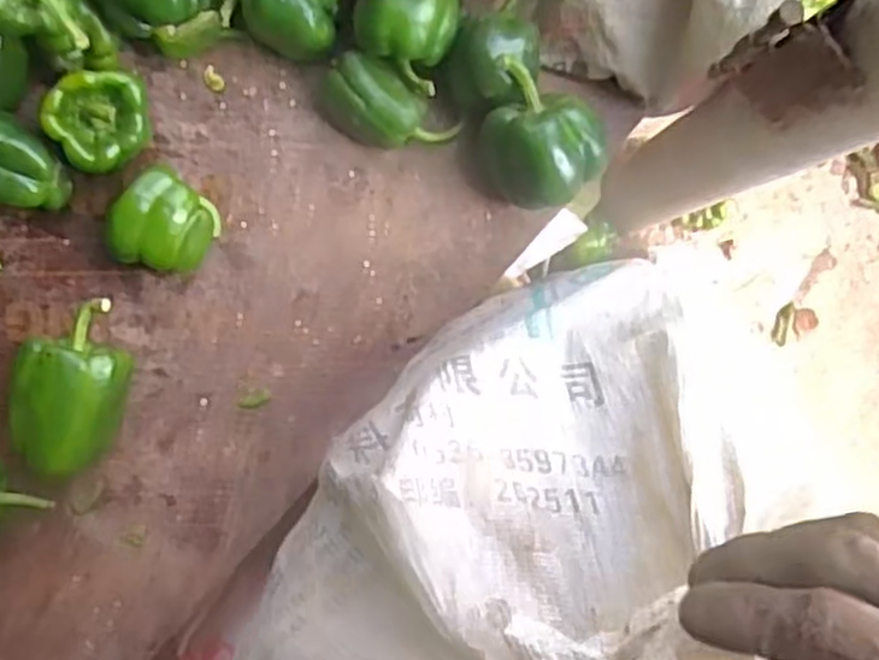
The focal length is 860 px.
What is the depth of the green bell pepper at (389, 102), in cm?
65.6
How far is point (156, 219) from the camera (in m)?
0.62
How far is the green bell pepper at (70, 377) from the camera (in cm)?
63.6
